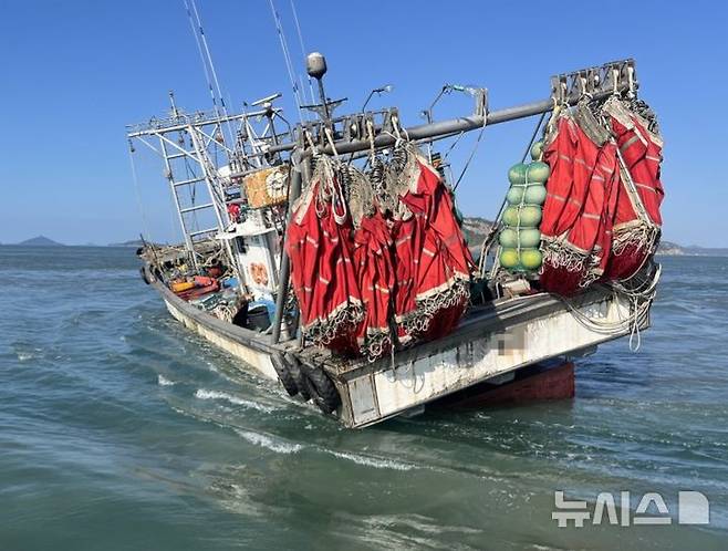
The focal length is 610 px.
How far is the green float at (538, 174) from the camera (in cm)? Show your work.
Edges: (526, 172), (550, 172)
Actual size: about 30.1 cm
Size in pixels = 550 - 526 = 24 px
Distance from the camera = focal length * actual size / size in pixels = 610 * 30.1 / 24 = 765.0 cm
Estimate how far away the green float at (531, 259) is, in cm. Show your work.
Edges: (520, 259), (542, 259)
Actual size: about 28.1 cm
Size in pixels = 542 - 520 = 22 px
Distance from the camera = focal length * actual size / size in pixels = 610 * 28.1 / 22 = 779.1 cm
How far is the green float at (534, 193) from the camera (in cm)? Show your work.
Edges: (524, 194), (546, 194)
Actual size: about 27.3 cm
Size in pixels = 546 - 524 = 22 px
Distance from the camera = focal length * actual size / size in pixels = 610 * 27.3 / 22 = 757.0 cm
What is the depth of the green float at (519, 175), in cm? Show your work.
Edges: (518, 163), (518, 185)
Actual size: about 28.3 cm
Size in pixels = 185 - 163 = 22 px
Distance from the camera = focal length * actual size / size in pixels = 610 * 28.3 / 22 = 784.7 cm
